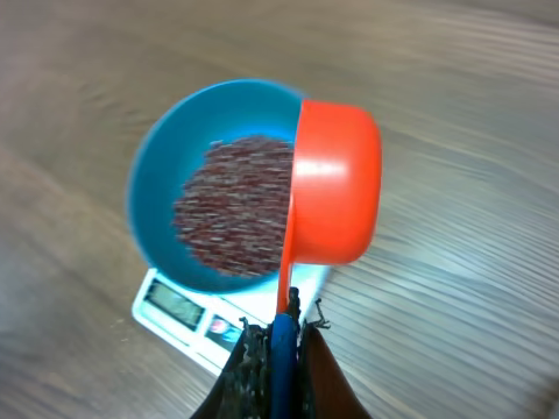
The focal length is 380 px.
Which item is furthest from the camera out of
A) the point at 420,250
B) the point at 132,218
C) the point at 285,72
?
the point at 285,72

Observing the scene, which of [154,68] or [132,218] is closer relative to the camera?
[132,218]

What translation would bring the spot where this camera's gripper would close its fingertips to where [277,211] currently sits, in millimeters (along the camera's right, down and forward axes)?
(-5, -33, 221)

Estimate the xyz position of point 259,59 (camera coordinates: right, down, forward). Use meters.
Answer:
(-0.023, -0.171, 0.432)

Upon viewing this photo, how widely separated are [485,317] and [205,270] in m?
0.23

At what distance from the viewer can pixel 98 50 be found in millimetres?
509

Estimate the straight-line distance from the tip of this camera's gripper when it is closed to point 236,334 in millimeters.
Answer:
254

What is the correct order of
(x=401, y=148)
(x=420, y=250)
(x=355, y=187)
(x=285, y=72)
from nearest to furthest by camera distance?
(x=355, y=187) → (x=420, y=250) → (x=401, y=148) → (x=285, y=72)

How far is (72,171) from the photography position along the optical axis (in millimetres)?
462

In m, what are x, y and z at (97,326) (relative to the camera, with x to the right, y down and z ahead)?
(-0.188, 0.121, 0.396)

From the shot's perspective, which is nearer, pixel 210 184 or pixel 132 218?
pixel 132 218

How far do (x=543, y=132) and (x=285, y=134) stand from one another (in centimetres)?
23.0

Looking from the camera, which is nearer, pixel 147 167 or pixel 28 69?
pixel 147 167

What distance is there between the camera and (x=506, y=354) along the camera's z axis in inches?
11.39

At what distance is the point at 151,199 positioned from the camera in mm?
319

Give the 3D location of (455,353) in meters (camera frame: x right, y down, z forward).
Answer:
(0.143, 0.116, 0.299)

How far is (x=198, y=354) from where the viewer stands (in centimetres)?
34.3

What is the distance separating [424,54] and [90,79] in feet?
1.35

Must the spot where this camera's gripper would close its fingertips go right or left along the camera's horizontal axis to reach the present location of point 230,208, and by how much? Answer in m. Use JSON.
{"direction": "left", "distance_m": 0.046}

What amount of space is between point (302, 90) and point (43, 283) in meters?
0.36

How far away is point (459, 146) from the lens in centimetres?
34.3

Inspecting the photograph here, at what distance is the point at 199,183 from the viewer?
0.35 m

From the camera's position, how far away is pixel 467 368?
0.29 m

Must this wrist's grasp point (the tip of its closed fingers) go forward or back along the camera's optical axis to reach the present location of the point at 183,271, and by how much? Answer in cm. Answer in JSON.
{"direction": "forward", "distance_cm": 20.0}

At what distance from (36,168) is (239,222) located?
319mm

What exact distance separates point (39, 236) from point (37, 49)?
28.2 centimetres

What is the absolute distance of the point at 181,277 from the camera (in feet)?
0.93
